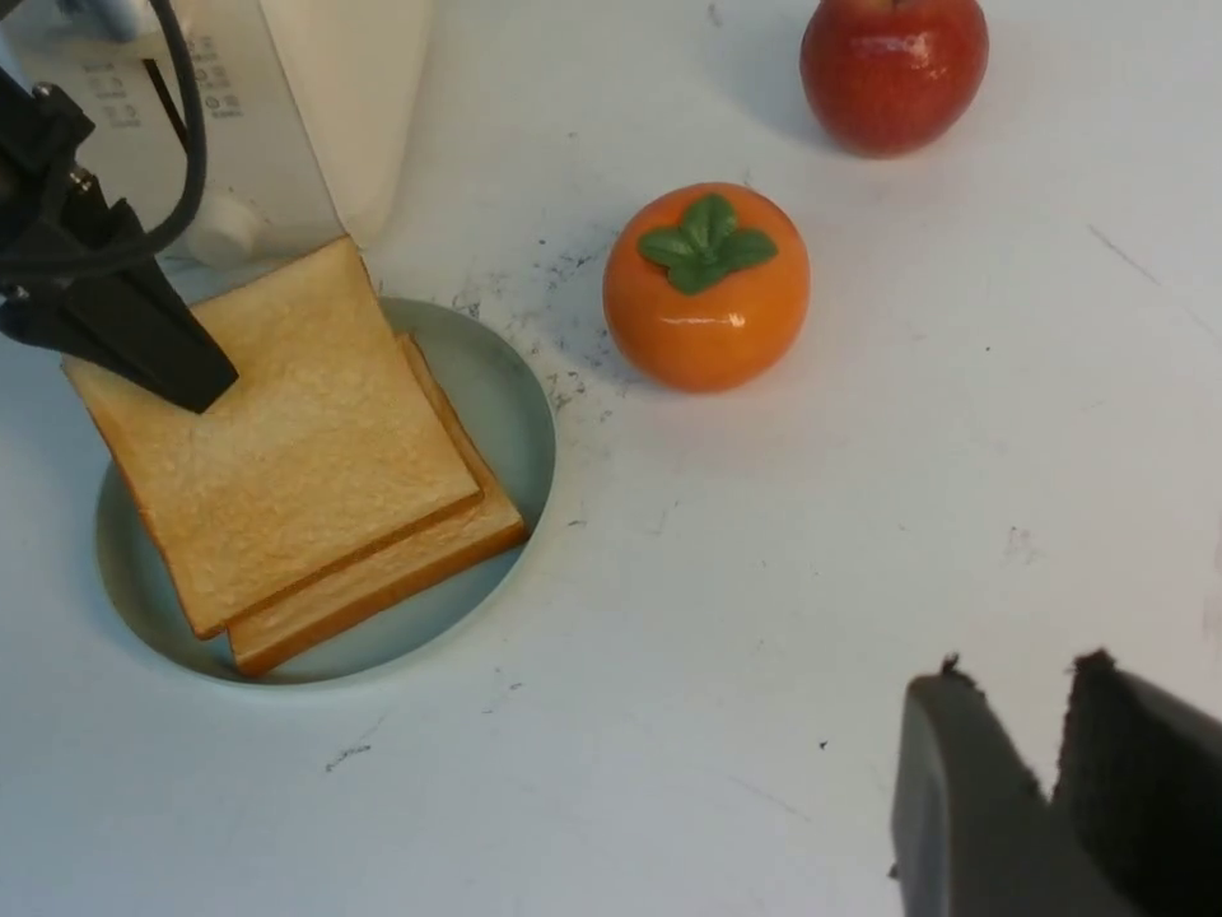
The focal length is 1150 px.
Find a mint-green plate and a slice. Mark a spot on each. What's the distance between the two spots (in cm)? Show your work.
Mint-green plate: pixel (486, 380), depth: about 48.9 cm
Slice: pixel (294, 479), depth: about 43.8 cm
Gap across the image: about 8.1 cm
Depth gap = 48.9 - 43.8 = 5.1 cm
Total distance = sqrt(gap across the image^2 + depth gap^2) = sqrt(8.1^2 + 5.1^2) = 9.6 cm
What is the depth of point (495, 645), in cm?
42.5
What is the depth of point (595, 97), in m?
0.60
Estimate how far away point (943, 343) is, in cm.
47.5
